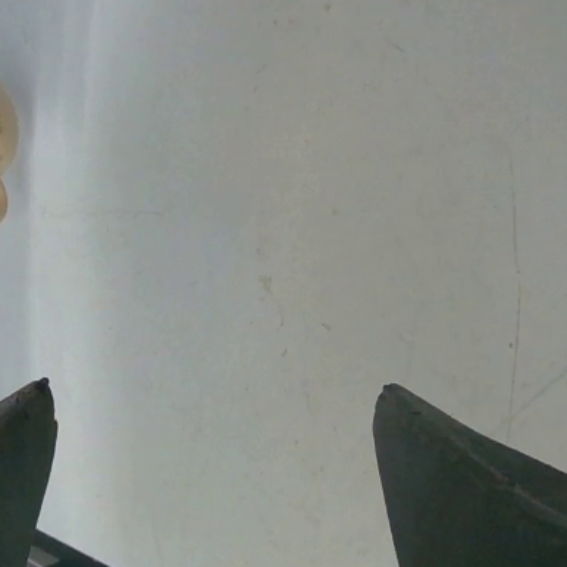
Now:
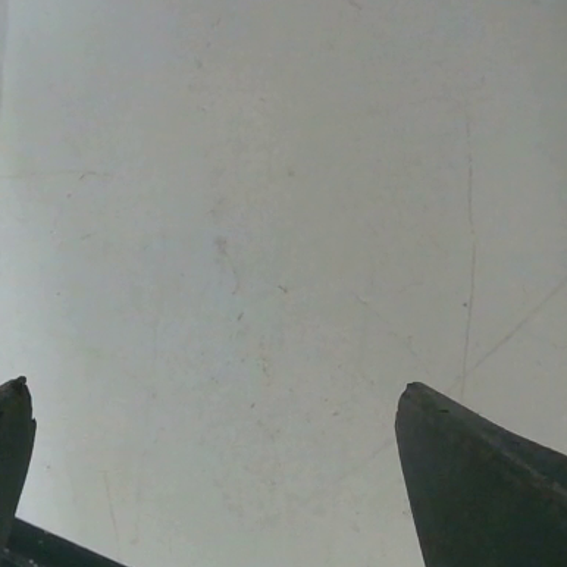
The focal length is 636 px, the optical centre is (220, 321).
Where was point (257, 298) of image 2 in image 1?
[301, 336]
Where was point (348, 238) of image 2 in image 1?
[392, 277]
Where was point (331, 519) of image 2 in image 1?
[374, 560]
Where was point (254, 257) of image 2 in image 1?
[299, 295]
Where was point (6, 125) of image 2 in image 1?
[65, 167]
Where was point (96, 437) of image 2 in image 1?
[144, 468]
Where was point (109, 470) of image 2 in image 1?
[156, 502]
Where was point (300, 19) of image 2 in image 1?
[344, 64]
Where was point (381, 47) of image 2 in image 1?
[423, 90]
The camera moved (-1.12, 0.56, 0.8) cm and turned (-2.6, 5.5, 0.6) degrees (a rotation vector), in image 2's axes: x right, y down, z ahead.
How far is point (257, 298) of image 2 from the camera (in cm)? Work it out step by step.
In image 1: (301, 336)
Lens distortion: small
Corrected for the turn = (301, 336) rotated by (2.6, -5.5, -0.6) degrees = (240, 307)
Disparity in x = 240 − 257 = -17 px
Pixels from centre = 240 − 220 = 20 px
Depth = (focal length × move right − pixels from centre × move ahead) ÷ disparity = (636 × (-1.12) − 20 × 0.8) ÷ (-17) = (-712.32 − 16) ÷ (-17) = -728.32 ÷ (-17) = 42.8 cm
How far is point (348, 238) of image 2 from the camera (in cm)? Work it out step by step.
In image 1: (392, 277)
Lens distortion: small
Corrected for the turn = (392, 277) rotated by (2.6, -5.5, -0.6) degrees = (328, 248)
Disparity in x = 328 − 348 = -20 px
Pixels from centre = 328 − 220 = 108 px
Depth = (focal length × move right − pixels from centre × move ahead) ÷ disparity = (636 × (-1.12) − 108 × 0.8) ÷ (-20) = (-712.32 − 86.4) ÷ (-20) = -798.72 ÷ (-20) = 39.9 cm
